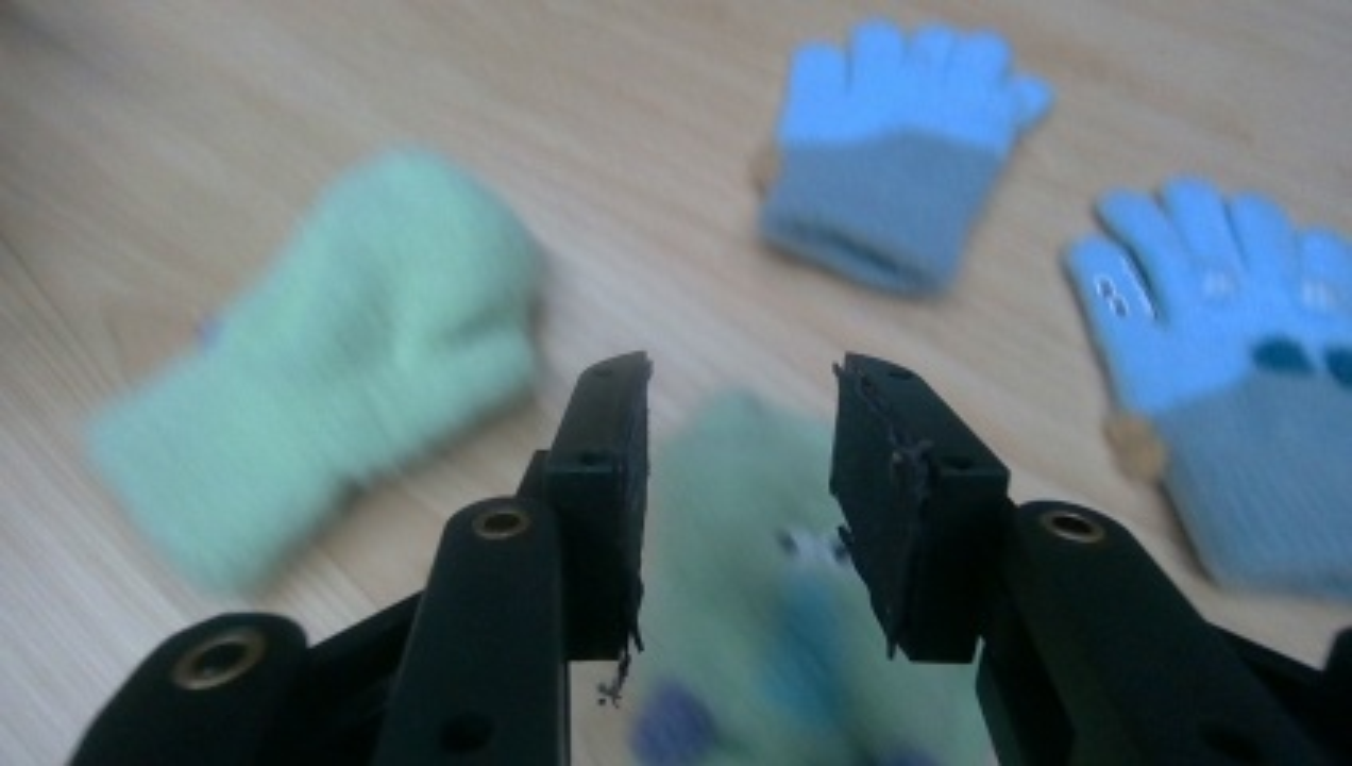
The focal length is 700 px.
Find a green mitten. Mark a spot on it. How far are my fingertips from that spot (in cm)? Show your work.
Where the fingertips would meet: pixel (729, 422), depth ≈ 11.2 cm
Green mitten: pixel (368, 352), depth ≈ 16.4 cm
Ahead = object depth - fingertip depth = 16.4 - 11.2 = 5.2 cm
Right of the fingertips ≈ -8.2 cm
Down from the fingertips ≈ -1.4 cm
Distance = √(ahead² + right² + down²) = √(5.2² + (-8.2)² + (-1.4)²) = 9.8 cm
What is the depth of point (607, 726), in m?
0.146
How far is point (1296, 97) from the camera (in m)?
0.259
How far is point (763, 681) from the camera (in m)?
0.150
